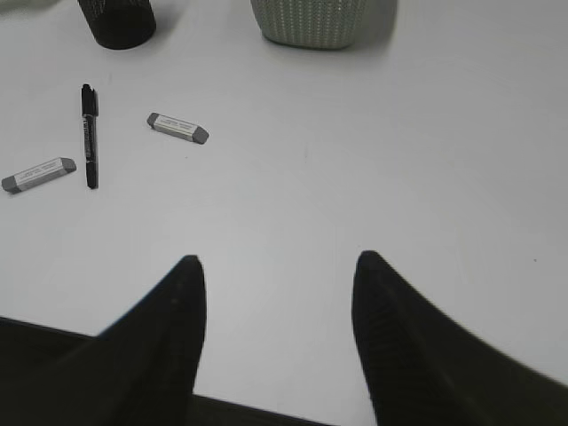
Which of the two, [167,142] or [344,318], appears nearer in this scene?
[344,318]

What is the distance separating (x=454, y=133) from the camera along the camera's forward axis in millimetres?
451

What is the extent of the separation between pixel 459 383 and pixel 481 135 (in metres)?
0.43

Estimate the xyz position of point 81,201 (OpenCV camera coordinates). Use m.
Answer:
(-0.196, 0.004, 0.420)

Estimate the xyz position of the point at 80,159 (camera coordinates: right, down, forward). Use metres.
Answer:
(-0.209, -0.038, 0.447)

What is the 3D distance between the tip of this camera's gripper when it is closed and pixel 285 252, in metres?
0.27

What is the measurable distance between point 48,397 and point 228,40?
1.731ft

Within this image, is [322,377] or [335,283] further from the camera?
[335,283]

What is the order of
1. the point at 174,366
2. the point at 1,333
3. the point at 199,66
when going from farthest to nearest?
the point at 199,66, the point at 1,333, the point at 174,366

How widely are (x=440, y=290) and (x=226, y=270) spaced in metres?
0.18

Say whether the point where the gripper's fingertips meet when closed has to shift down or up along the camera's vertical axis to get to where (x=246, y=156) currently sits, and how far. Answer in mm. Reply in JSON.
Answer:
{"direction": "up", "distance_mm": 66}

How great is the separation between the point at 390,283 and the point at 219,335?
27.6cm

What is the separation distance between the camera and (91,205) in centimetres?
41.7

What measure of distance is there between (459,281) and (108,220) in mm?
316

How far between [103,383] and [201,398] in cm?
29.2

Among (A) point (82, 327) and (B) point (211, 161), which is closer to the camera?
(A) point (82, 327)

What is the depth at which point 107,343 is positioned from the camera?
77 millimetres

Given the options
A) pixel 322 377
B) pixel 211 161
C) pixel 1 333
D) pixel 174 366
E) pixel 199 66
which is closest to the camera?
pixel 174 366

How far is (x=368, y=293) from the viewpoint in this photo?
0.344 ft

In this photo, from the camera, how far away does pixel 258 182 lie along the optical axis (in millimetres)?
426

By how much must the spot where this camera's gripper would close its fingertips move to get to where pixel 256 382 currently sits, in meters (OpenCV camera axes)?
(-0.021, 0.114, 0.209)

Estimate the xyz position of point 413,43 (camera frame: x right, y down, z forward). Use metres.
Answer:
(0.153, -0.183, 0.525)

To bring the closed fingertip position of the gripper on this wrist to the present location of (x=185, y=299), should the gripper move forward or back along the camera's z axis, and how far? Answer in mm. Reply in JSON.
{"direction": "back", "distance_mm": 25}

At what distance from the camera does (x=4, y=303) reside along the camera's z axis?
36.9 centimetres

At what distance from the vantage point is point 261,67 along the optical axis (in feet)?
1.68

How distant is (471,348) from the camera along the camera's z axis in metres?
0.08

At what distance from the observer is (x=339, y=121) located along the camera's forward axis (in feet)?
1.52
